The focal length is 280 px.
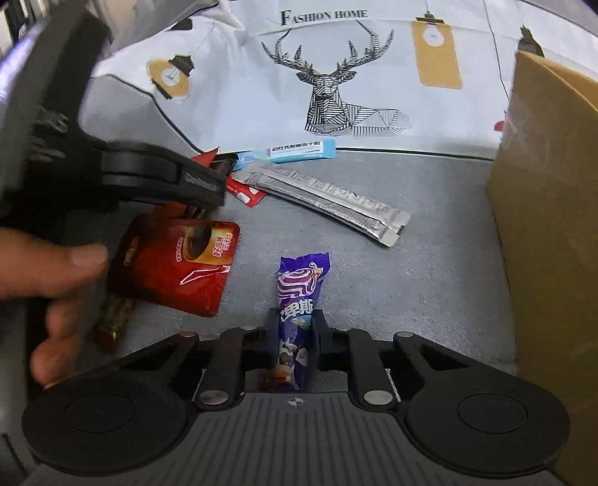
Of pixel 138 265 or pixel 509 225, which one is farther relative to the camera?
pixel 138 265

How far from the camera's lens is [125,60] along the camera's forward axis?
21.6cm

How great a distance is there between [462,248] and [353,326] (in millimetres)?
102

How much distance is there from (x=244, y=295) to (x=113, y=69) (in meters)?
0.28

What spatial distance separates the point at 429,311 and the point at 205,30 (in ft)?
1.52

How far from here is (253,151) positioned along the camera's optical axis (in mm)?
287

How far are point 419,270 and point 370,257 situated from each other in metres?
0.04

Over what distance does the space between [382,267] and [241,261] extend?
102 millimetres

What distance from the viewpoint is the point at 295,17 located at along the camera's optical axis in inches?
12.33

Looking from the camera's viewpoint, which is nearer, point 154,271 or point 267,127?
point 154,271

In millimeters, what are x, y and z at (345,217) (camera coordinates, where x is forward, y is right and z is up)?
(207, 36, 25)

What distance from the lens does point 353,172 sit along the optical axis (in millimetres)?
247

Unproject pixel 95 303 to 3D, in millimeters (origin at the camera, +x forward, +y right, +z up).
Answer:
(202, -184, -48)

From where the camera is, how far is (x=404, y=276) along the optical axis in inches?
6.91

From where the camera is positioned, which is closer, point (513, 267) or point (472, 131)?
point (513, 267)

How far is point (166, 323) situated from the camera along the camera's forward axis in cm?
18.6

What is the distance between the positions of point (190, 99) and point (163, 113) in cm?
5.0

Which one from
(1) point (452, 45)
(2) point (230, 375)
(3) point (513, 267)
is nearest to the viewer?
(2) point (230, 375)

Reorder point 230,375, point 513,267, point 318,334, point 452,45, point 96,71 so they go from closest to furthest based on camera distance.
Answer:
1. point 230,375
2. point 318,334
3. point 513,267
4. point 96,71
5. point 452,45

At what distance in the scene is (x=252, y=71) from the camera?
358 mm

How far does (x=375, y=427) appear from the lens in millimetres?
47

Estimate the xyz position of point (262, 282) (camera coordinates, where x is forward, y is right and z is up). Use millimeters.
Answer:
(192, -25, -22)

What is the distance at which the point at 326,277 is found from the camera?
186 mm
